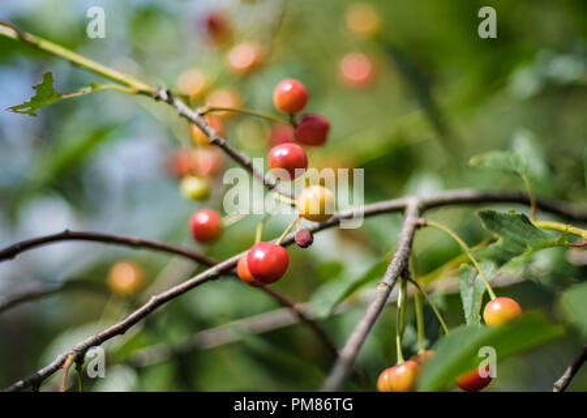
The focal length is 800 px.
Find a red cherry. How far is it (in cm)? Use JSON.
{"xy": [268, 261], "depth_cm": 18.9}
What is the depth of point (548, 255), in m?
0.25
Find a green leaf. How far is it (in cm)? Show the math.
Position in the image: (476, 338)
Edge pixels: (420, 374), (560, 325)
Size in pixels = sqrt((560 - 420)^2 + (374 - 325)^2) = 148 px
Real size ≈ 3.0 cm
Distance = focal length * real size / size in pixels = 800 * 3.0 / 148 = 16.2 cm
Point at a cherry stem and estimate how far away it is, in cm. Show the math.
Position in the image: (241, 111)
Edge pixels: (200, 110), (288, 122)
Size in pixels = sqrt((288 - 200)^2 + (122 - 110)^2) = 89 px
Real size ≈ 2.3 cm
Distance = focal length * real size / size in pixels = 800 * 2.3 / 89 = 20.7 cm
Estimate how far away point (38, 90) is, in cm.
20.3
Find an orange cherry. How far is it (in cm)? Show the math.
Position in the image: (399, 378)
Edge pixels: (377, 387), (419, 369)
Size in pixels = sqrt((419 - 377)^2 + (387 - 369)^2) = 46 px
Real size ≈ 1.0 cm
Distance = focal length * real size / size in pixels = 800 * 1.0 / 46 = 17.4 cm
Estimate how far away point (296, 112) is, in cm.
22.5
